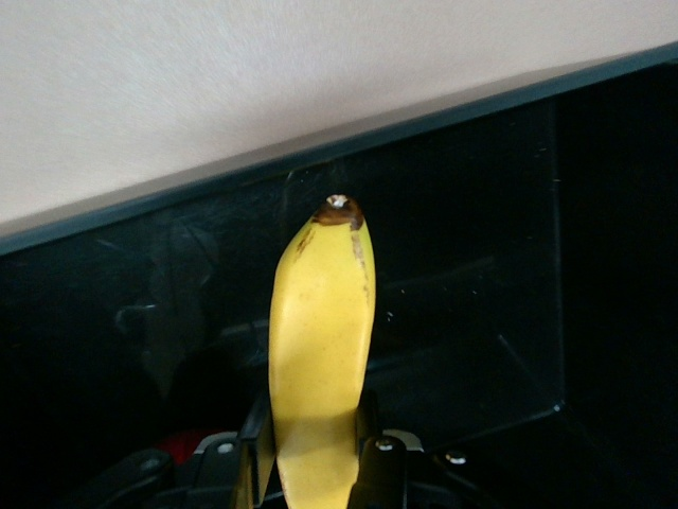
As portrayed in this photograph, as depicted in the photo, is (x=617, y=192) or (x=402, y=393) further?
(x=402, y=393)

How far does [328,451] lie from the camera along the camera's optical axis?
145 millimetres

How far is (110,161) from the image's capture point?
18.3 cm

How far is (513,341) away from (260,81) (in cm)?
20.6

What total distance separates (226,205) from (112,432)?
15.7 cm

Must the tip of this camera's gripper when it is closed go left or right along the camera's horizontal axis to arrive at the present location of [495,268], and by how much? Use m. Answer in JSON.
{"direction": "right", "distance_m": 0.096}

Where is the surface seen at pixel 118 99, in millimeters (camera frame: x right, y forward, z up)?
(-95, 173, 68)

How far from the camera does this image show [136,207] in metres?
0.156

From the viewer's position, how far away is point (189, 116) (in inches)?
7.07

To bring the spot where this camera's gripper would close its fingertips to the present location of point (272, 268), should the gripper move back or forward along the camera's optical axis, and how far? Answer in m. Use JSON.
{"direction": "forward", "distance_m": 0.048}

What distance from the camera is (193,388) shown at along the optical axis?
0.236 metres

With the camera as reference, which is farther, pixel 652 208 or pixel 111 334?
pixel 111 334

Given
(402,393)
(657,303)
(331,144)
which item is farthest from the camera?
(402,393)

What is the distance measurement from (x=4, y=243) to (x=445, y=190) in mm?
189

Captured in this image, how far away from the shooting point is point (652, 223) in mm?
185

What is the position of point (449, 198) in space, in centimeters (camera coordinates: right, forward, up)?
(5.5, 21.0, 3.1)

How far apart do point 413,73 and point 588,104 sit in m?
0.086

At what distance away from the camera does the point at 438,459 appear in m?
0.109

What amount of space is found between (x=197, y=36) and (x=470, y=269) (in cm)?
17.5

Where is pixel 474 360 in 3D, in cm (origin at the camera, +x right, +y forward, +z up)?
(8.2, 25.5, -6.3)

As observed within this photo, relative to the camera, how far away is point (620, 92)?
7.14 inches

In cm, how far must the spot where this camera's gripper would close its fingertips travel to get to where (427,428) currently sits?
13.6

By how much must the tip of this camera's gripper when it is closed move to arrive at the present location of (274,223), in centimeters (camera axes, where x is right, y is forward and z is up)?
(-2.3, 3.9, 8.0)

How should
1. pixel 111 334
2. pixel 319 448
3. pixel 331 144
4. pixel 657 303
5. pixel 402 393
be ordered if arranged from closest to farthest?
pixel 319 448, pixel 331 144, pixel 657 303, pixel 111 334, pixel 402 393

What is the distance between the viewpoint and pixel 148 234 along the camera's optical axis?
0.197m

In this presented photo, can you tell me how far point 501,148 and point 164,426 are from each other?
0.245 m
